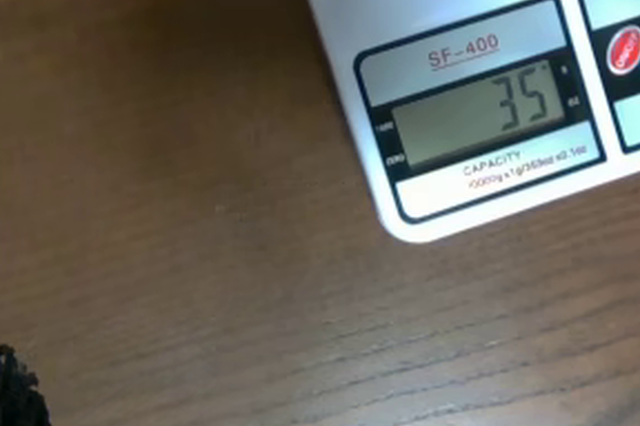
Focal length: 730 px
To push the display off the farther of the photo's left and right edges, which side of it do I poke, left or right?
Answer:
right
If an object sitting exactly at the photo's centre swapped places with the white scale at (572, 38), which way would the white scale at (572, 38) move, right or left?
Answer:
left
